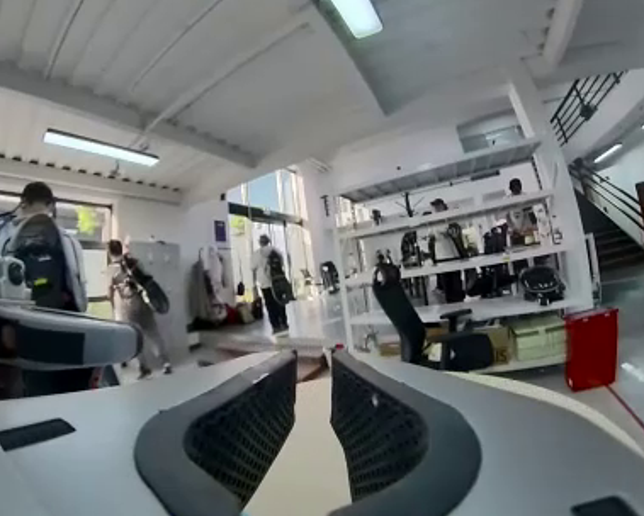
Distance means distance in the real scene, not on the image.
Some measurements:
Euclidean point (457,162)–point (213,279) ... 4.26 m.
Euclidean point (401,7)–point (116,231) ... 4.57 m.
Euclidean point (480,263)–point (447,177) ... 0.93 m.
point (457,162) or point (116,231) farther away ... Point (116,231).
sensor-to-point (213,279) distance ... 4.53 m.
